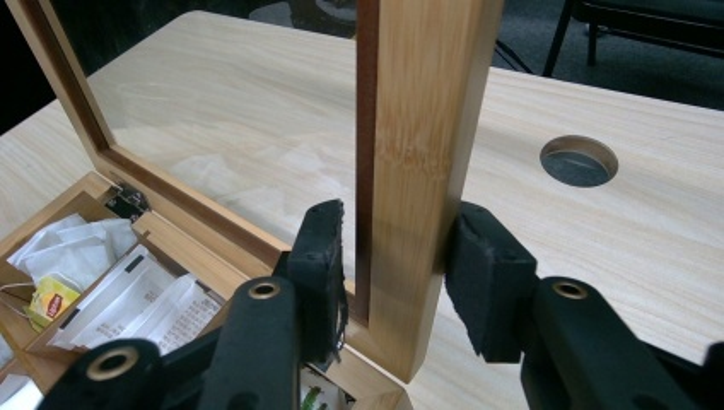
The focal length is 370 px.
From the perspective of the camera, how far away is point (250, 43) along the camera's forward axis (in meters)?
0.447

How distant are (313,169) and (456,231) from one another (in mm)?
227

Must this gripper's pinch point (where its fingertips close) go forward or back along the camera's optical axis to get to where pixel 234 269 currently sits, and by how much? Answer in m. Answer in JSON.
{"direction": "forward", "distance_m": 0.056}

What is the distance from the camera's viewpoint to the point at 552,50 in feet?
3.020

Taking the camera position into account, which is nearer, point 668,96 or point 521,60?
point 668,96

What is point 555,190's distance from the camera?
0.827 feet

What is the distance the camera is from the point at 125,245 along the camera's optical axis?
0.201 metres

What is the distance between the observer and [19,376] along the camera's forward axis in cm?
16.4

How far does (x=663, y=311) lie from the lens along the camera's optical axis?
7.72 inches

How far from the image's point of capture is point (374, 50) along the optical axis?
0.213ft

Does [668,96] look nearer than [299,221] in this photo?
No

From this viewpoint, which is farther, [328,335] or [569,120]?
[569,120]

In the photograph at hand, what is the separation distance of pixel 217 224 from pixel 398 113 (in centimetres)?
12.4

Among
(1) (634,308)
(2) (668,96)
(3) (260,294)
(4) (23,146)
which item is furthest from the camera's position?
(2) (668,96)

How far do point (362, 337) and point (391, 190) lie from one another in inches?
2.83

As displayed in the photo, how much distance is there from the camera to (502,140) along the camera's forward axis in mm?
287

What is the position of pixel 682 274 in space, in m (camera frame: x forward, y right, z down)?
(0.206, 0.179, 0.039)

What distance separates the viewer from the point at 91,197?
0.714ft

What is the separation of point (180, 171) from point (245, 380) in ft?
1.056

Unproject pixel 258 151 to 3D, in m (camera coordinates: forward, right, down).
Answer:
(0.328, -0.091, -0.047)

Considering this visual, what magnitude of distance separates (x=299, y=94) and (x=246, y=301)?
33.0 centimetres

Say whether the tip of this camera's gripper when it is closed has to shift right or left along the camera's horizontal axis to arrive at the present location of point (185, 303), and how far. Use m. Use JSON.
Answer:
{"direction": "left", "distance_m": 0.094}

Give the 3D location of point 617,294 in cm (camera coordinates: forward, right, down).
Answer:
(20.6, 14.3, 5.0)

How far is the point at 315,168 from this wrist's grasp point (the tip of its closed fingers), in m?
0.200

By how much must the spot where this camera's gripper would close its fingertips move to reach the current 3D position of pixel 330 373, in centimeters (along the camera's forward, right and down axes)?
(2.3, -2.0, 5.5)

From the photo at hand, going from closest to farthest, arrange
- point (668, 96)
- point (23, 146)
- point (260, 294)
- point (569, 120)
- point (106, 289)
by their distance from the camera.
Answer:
point (260, 294)
point (106, 289)
point (569, 120)
point (23, 146)
point (668, 96)

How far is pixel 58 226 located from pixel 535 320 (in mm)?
248
